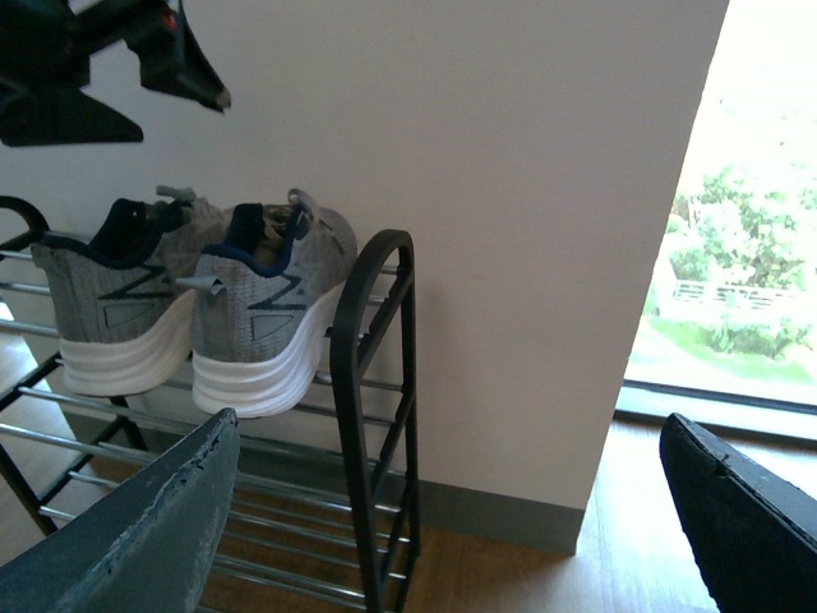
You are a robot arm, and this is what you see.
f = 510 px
Operator: how far do I still have to push forward to be even with the laced sneaker at 123,312
(in centimetres) Number only.
Robot: 21.8
Operator: Quick one: lateral offset from the jaws to the laced sneaker at 123,312 (centimetres)?
Robot: left 20.1
